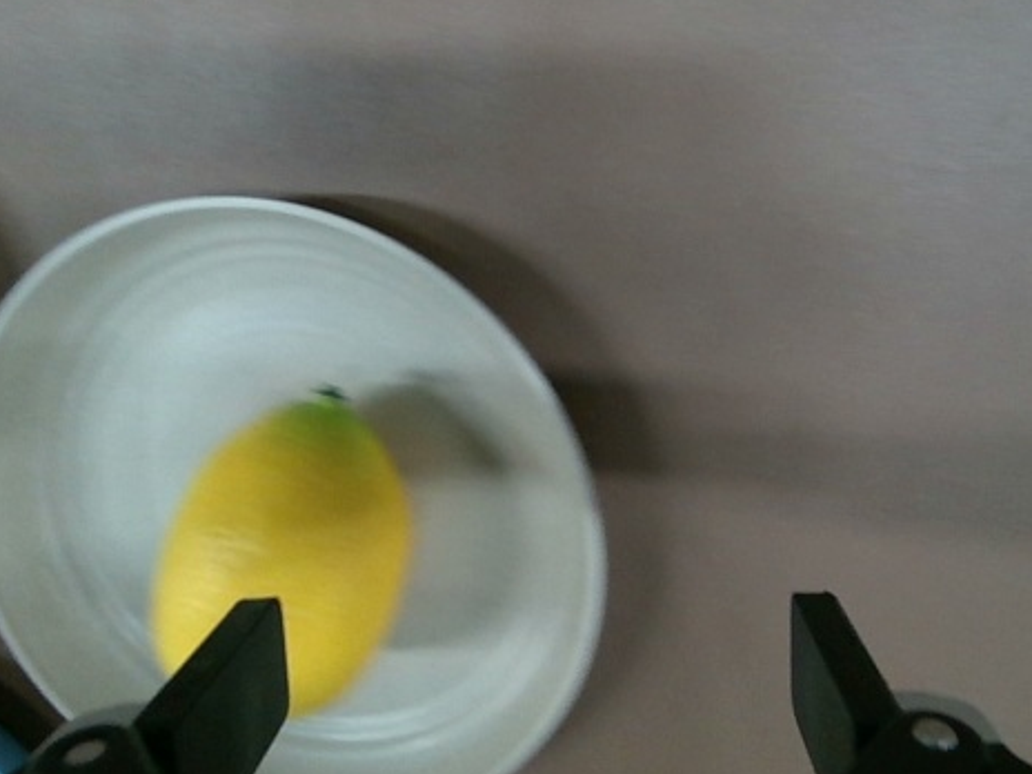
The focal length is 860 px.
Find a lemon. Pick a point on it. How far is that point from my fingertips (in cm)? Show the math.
Where the fingertips would meet: pixel (540, 606), depth ≈ 16.4 cm
Lemon: pixel (292, 512), depth ≈ 20.7 cm
Ahead = object depth - fingertip depth = 20.7 - 16.4 = 4.3 cm
Right of the fingertips ≈ -6.3 cm
Down from the fingertips ≈ -0.7 cm
Total distance = sqrt(ahead^2 + right^2 + down^2) = sqrt(4.3^2 + (-6.3)^2 + (-0.7)^2) = 7.7 cm
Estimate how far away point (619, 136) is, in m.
0.226
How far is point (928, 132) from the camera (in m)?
0.214
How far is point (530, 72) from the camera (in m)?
0.226
